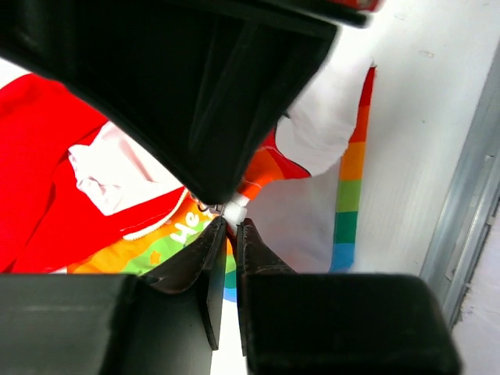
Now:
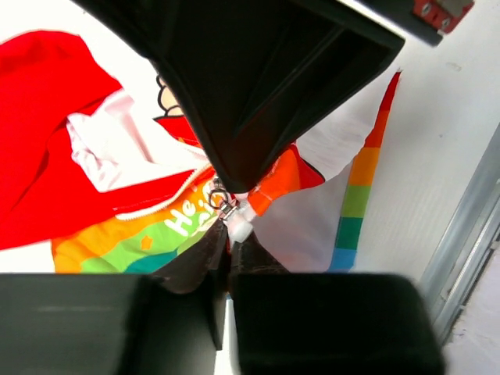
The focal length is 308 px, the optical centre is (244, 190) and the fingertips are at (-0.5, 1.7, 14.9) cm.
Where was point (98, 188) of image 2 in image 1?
[104, 212]
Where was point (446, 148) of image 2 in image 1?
[431, 133]
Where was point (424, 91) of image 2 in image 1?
[401, 82]
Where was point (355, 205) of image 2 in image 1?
[349, 199]
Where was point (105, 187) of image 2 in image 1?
[111, 210]
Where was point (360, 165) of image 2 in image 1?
[348, 160]
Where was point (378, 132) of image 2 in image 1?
[361, 127]
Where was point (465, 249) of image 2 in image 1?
[463, 228]
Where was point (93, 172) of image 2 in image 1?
[98, 198]
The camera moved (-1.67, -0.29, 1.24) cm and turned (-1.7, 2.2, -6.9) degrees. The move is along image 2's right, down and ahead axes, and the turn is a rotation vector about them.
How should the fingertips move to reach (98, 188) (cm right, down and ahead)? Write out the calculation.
In image 1: (104, 212)
Lens distortion: small
With the camera's turn undone = (104, 212) rotated by (1.7, -2.2, 6.9) degrees = (89, 185)
Shift in x = 89 − 98 = -9 px, too small to triangulate
Depth by eye ≈ 33.8 cm
Right of the camera ≈ -16.2 cm
Down from the camera ≈ -0.2 cm
Offset = (right, down, depth) − fingertips = (-16.2, -0.2, 33.8) − (-0.5, 1.7, 14.9) = (-15.7, -1.9, 18.9) cm
Would closing now pinch that exact spot? no
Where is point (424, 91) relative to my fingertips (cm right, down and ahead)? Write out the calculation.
In image 1: (401, 82)
Lens distortion: small
With the camera's turn undone = (401, 82) rotated by (1.7, -2.2, 6.9) degrees = (400, 93)
Shift in x = 400 − 424 = -24 px
Pixels from centre = 400 − 244 = 156 px
Depth = (focal length × move right − pixels from centre × move ahead) ÷ shift = (308 × (-1.67) − 156 × 1.24) ÷ (-24) = (-514.36 − 193.44) ÷ (-24) = -707.8 ÷ (-24) = 29.5 cm
Right of the camera ≈ 17.5 cm
Down from the camera ≈ -9.6 cm
Offset = (right, down, depth) − fingertips = (17.5, -9.6, 29.5) − (-0.5, 1.7, 14.9) = (18.0, -11.3, 14.6) cm
Would closing now pinch that exact spot? no
